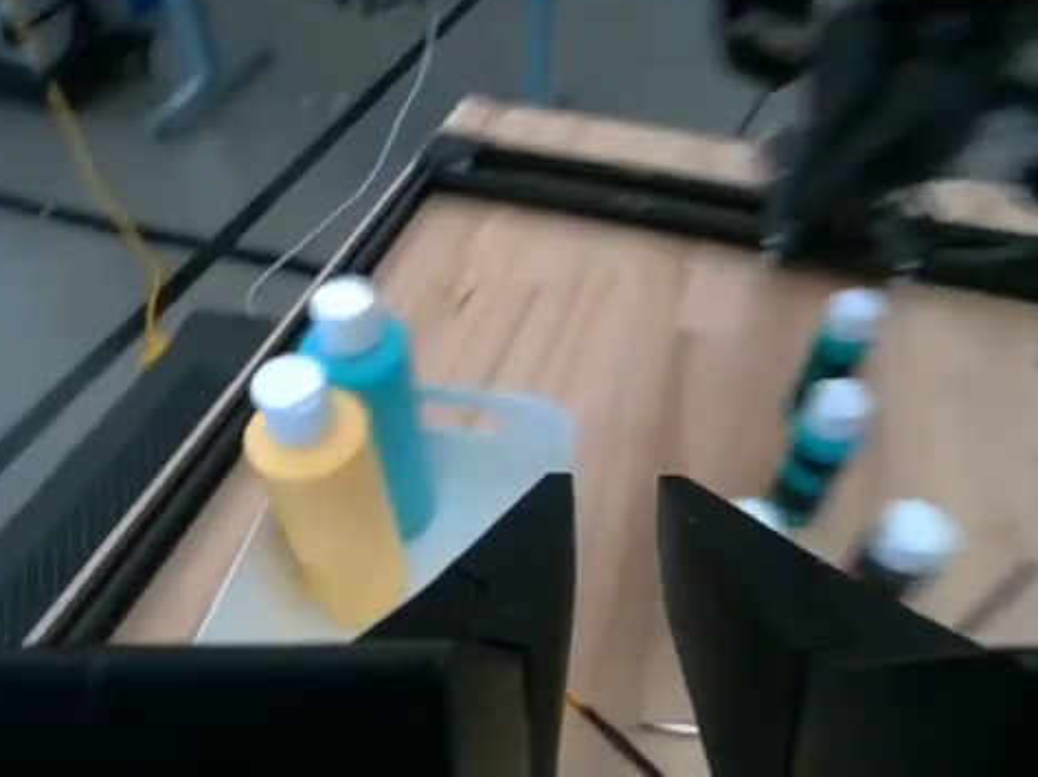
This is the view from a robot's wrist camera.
[request] After a horizontal flip of the image, would the blue bottle near column 828, row 433 sit on the left side of the white cap near column 292, row 380?
[reply] yes
[request] After rotating the picture half a turn, is the blue bottle near column 828, row 433 on the right or left of the white cap near column 292, row 380?
[reply] left
